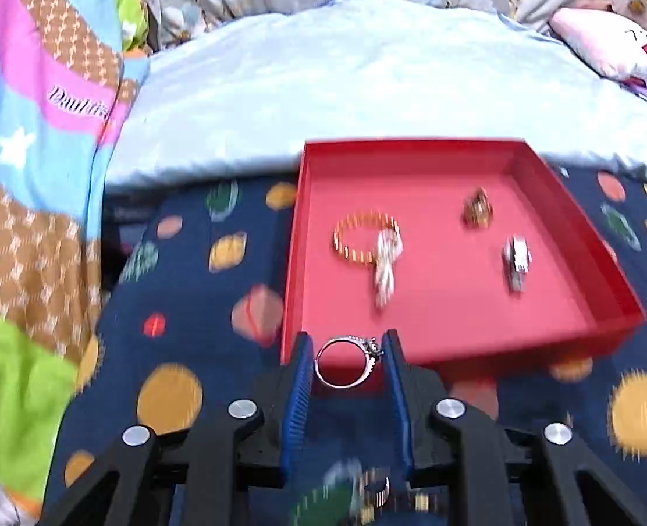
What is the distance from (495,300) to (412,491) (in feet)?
0.51

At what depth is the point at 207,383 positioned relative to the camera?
0.23 metres

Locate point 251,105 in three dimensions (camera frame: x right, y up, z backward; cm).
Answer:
(-10.0, 21.3, -44.6)

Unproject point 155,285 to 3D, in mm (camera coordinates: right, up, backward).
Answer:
(-150, -21, -294)

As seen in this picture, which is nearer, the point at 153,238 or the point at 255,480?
the point at 255,480

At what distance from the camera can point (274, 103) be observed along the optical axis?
44.1 centimetres

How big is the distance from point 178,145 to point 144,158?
44mm

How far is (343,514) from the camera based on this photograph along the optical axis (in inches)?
6.46

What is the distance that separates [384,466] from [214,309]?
6.70 inches

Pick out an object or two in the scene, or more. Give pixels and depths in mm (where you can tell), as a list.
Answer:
- gold ribbed bangle [361, 235]
- small stone setting [372, 348]
- small brown-gold ring [479, 206]
- pale blue quilt [375, 74]: 511 mm
- shallow red square tray [550, 336]

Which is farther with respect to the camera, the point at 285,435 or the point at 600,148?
the point at 600,148

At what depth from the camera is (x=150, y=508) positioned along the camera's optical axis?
55mm

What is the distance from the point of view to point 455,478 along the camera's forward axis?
0.06 m

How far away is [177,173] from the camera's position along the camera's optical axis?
0.36m

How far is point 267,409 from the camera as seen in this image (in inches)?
3.36

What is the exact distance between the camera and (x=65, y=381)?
26.1 centimetres

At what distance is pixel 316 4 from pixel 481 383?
1.09 meters

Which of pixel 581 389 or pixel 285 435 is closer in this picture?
pixel 285 435
